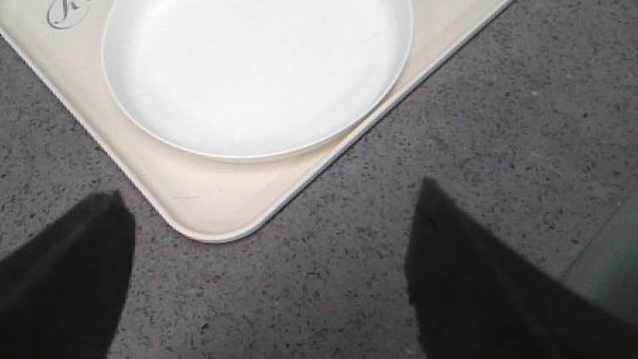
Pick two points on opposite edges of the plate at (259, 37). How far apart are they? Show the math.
Actual size ~ 18.1 cm
Edges: (102, 40), (411, 40)
Apparent size = 411 - 102 = 309 px
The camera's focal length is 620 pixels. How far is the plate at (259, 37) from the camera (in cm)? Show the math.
Distance from the camera = focal length * actual size / apparent size = 620 * 18.1 / 309 = 36.3 cm
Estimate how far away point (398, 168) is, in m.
0.32
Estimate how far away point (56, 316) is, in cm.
8.7
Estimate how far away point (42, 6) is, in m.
0.42
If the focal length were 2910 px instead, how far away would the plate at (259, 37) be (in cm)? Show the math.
Distance from the camera = focal length * actual size / apparent size = 2910 * 18.1 / 309 = 170.5 cm
